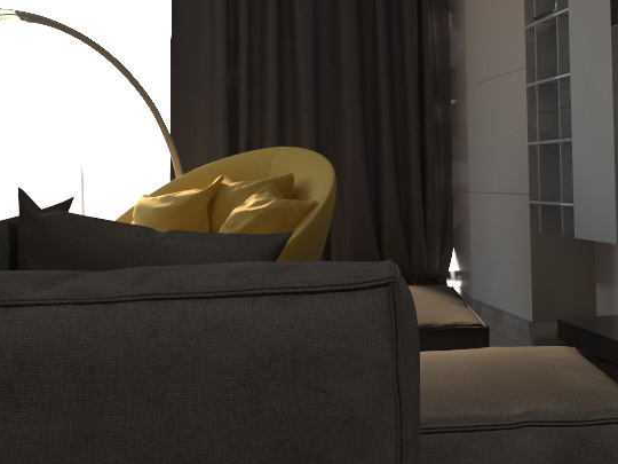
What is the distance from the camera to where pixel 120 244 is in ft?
5.95

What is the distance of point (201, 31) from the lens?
23.5 ft

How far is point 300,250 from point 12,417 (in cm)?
352

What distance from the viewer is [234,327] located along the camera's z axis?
1500 mm

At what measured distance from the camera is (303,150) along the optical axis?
5.77 meters

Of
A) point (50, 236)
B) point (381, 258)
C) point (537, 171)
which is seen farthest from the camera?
point (381, 258)

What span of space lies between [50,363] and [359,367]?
0.43 m

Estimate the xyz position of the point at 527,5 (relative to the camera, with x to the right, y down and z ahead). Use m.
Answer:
(1.18, -1.24, 5.35)

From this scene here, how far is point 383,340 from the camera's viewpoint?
1.50 meters

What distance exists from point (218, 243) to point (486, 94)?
451 cm

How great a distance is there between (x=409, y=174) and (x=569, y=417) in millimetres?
5810

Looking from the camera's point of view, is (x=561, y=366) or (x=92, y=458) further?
(x=561, y=366)

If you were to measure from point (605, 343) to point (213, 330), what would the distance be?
3.08 meters

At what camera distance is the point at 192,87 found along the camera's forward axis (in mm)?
7175

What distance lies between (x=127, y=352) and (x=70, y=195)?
19.8 feet

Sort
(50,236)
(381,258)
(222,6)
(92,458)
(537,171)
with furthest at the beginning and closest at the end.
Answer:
1. (381,258)
2. (222,6)
3. (537,171)
4. (50,236)
5. (92,458)

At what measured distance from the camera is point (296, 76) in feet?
23.9

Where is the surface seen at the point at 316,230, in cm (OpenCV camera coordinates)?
(4, -1, 507)

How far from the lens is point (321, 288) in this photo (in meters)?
1.51

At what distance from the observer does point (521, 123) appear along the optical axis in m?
5.48

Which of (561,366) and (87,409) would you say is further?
(561,366)

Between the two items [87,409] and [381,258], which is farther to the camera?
[381,258]

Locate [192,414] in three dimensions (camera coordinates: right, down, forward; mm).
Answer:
(-158, 253, 1483)
